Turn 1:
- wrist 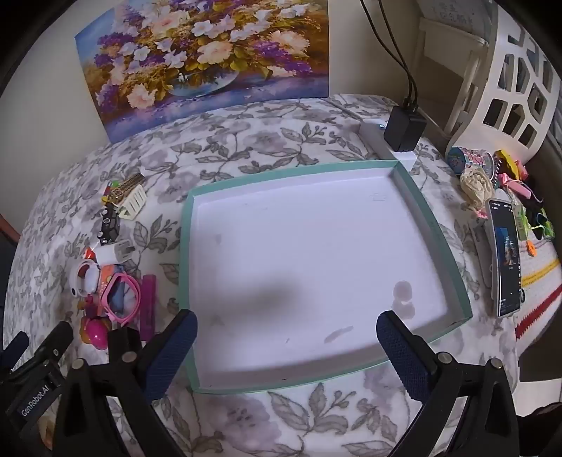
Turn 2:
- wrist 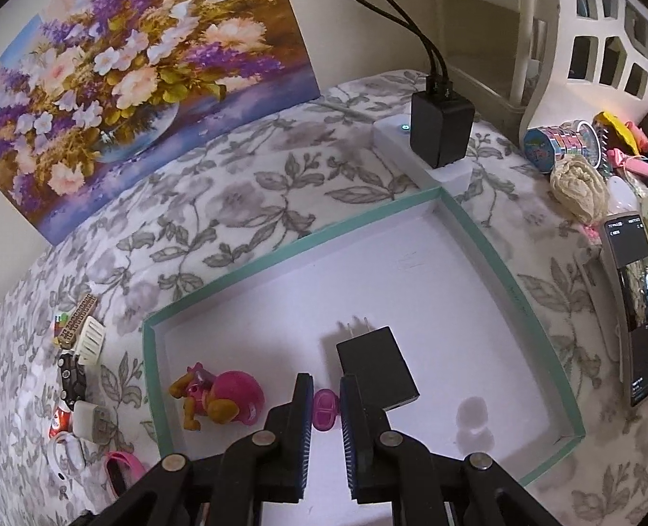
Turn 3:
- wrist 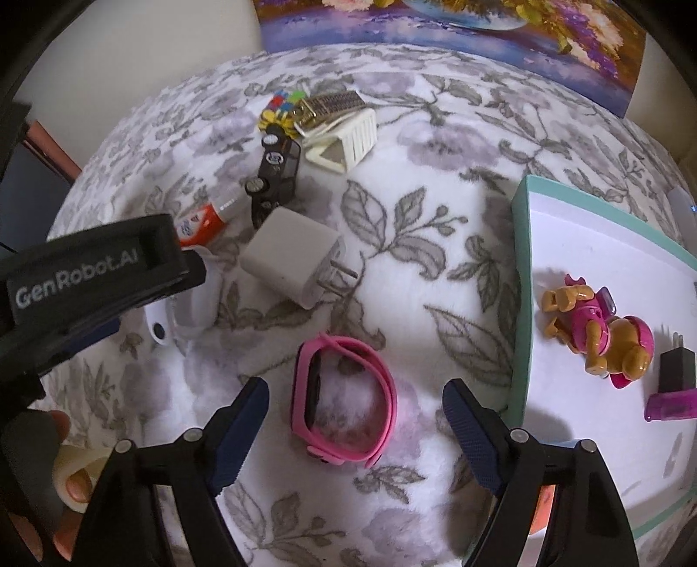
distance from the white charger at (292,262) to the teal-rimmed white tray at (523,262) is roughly 11.5 centimetres
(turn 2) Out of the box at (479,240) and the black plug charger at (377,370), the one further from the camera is the box.
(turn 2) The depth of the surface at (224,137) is 39.6 centimetres.
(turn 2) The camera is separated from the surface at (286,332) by 22.1 centimetres.
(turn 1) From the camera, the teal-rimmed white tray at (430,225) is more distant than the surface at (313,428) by 7.3 centimetres.
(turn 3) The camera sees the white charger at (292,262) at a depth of 12.4 centimetres.
